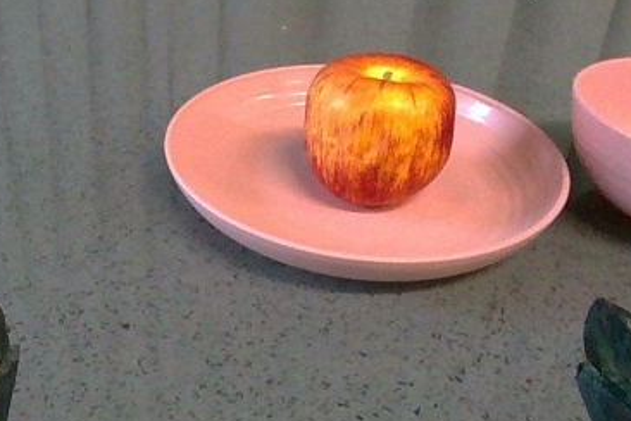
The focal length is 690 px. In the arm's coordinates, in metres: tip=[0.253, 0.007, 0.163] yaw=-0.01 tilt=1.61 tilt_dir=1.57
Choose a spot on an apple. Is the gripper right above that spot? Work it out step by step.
Apple: pixel (380, 128)
Where the gripper would land: below the image
Gap right in the image ≈ 0.059 m
Gap up in the image ≈ 0.185 m
Image right, in the arm's axes = (cos(yaw), sin(yaw)) = (cos(-0.01), sin(-0.01)) = (1.000, -0.010)
Image up, in the arm's axes = (-sin(yaw), cos(yaw)) = (0.010, 1.000)
Move = gap right × image right + gap up × image up = 0.059 × (1.000, -0.010) + 0.185 × (0.010, 1.000) = (0.061, 0.184) m
New position = tip + move = (0.253, 0.007) + (0.061, 0.184) = (0.314, 0.191) m
Distance to move = √(0.061² + 0.184²) = 0.194 m
Lined up (within 0.02 m)? 0.194 ≥ 0.02, so no
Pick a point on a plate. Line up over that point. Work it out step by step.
Plate: pixel (240, 175)
Where the gripper would land: below the image
Gap right in the image ≈ 0.003 m
Gap up in the image ≈ 0.232 m
Image right, in the arm's axes = (cos(yaw), sin(yaw)) = (cos(-0.01), sin(-0.01)) = (1.000, -0.010)
Image up, in the arm's axes = (-sin(yaw), cos(yaw)) = (0.010, 1.000)
Move = gap right × image right + gap up × image up = 0.003 × (1.000, -0.010) + 0.232 × (0.010, 1.000) = (0.005, 0.232) m
New position = tip + move = (0.253, 0.007) + (0.005, 0.232) = (0.258, 0.239) m
Distance to move = √(0.005² + 0.232²) = 0.232 m
Lined up to begin with (within 0.02 m)? 0.232 ≥ 0.02, so no
